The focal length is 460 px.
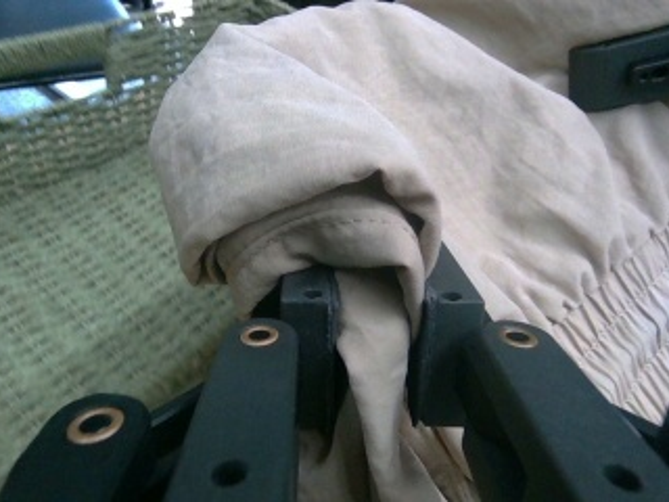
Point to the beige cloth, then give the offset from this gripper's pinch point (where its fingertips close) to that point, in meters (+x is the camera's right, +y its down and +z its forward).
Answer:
(379, 189), offset (0.003, -0.019, -0.027)

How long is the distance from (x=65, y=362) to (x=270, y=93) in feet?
0.774

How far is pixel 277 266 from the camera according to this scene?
0.289ft

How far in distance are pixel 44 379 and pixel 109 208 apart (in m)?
0.147

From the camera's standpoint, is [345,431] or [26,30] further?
[26,30]

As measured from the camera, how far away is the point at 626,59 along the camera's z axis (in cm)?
17.0

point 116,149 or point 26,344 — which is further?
point 116,149

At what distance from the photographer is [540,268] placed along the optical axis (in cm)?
16.0

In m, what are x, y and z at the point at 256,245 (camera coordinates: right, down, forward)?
(-0.015, -0.001, 0.088)

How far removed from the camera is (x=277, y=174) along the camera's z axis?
0.084m

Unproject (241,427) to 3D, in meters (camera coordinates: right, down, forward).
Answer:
(-0.011, 0.022, 0.055)

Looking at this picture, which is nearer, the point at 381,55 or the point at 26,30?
the point at 381,55

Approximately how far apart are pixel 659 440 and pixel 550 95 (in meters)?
0.142

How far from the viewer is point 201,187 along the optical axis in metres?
0.088

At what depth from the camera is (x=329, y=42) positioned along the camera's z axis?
151mm

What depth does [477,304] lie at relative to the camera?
0.260 ft

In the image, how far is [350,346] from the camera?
82 mm

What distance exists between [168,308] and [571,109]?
249mm
